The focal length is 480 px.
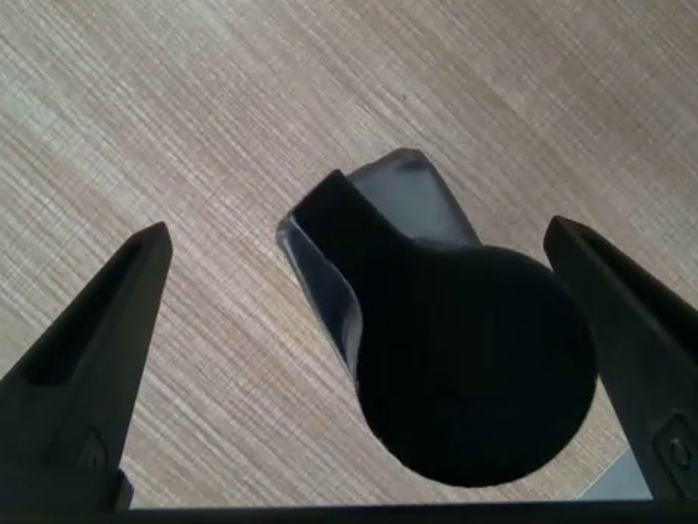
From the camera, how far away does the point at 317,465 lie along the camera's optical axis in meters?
0.194

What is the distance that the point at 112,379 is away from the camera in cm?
8.3

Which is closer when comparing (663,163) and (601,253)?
(601,253)

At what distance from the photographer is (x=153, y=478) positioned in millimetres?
189

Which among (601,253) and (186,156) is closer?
(601,253)

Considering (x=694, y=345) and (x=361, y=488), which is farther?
(x=361, y=488)

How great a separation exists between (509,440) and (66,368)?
0.226 ft

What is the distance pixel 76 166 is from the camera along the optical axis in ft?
0.597

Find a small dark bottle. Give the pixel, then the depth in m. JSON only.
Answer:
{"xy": [466, 363], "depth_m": 0.060}

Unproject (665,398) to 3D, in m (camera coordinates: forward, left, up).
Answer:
(0.082, -0.052, -0.022)

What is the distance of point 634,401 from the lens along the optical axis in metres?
0.091

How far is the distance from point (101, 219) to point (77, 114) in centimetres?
4.2

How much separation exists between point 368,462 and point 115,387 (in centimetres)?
13.5

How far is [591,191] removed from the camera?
0.648 ft

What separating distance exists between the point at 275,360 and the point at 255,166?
0.255ft

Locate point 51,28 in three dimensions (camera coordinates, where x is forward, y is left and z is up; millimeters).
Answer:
(179, 117, 92)

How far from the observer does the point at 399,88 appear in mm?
190

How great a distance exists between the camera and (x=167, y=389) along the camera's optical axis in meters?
0.188
